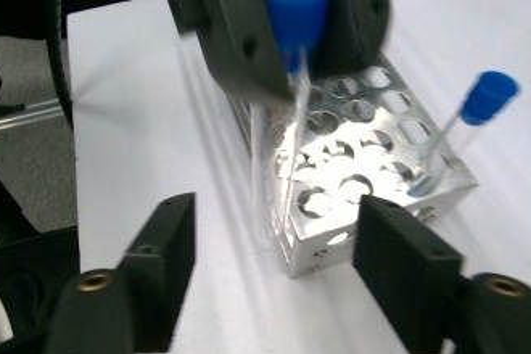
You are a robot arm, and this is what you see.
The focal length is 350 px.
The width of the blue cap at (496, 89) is 0.6 inches.
